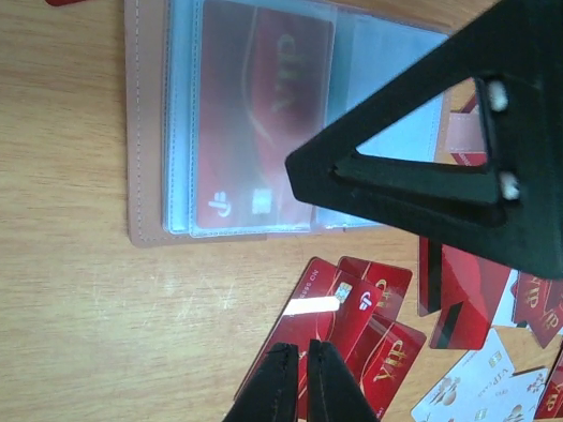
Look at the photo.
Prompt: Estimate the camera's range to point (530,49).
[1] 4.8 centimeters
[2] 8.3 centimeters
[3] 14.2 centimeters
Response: 2

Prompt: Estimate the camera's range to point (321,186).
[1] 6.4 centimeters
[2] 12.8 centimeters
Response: 2

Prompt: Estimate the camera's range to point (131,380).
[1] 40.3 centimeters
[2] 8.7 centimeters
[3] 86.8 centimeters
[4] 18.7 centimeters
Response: 4

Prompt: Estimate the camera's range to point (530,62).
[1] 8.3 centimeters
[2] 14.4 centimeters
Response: 1

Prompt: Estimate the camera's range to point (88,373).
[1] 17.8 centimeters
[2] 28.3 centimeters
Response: 1

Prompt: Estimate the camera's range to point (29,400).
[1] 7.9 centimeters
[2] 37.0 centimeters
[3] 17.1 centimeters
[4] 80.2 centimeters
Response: 3

